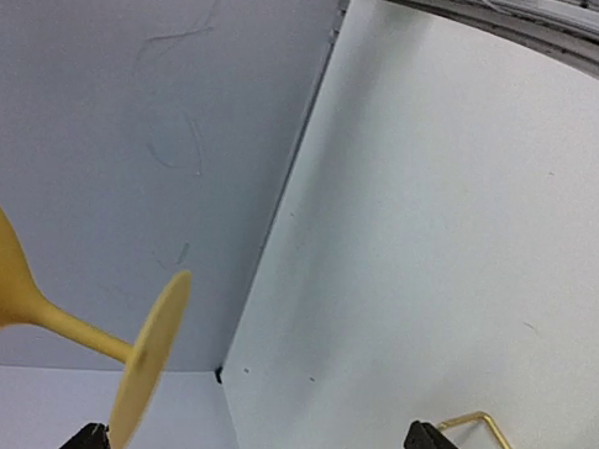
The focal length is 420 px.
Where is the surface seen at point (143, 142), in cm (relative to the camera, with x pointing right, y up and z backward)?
(-20.8, 11.2, -53.2)

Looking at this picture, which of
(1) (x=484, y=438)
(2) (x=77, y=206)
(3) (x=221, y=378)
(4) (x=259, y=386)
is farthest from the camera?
(3) (x=221, y=378)

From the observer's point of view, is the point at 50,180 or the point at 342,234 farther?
the point at 50,180

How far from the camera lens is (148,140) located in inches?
20.94

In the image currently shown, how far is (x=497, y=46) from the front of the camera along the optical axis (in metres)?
0.267

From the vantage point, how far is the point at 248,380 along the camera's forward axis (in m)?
0.649

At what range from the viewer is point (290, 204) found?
56.2 cm

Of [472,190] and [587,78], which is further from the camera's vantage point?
[472,190]

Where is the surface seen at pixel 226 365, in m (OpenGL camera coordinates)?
(-0.135, -0.268, -0.757)

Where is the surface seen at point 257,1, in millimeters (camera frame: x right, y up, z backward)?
(-48, 282, -479)

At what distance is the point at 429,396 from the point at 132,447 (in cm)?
56.5

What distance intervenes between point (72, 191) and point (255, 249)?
30.7cm

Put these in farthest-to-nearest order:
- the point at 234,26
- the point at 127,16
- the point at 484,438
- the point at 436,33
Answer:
the point at 234,26 > the point at 127,16 > the point at 436,33 > the point at 484,438

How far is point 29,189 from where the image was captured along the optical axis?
50.2 cm

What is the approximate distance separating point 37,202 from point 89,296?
0.631 ft

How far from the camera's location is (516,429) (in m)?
0.227

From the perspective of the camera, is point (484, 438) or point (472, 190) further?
point (472, 190)

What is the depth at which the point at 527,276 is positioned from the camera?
240mm

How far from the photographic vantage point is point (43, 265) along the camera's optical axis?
572 millimetres

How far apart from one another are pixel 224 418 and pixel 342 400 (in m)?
0.431

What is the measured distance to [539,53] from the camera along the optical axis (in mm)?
235

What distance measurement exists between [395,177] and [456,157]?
0.075 metres

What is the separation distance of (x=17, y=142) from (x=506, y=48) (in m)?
0.558
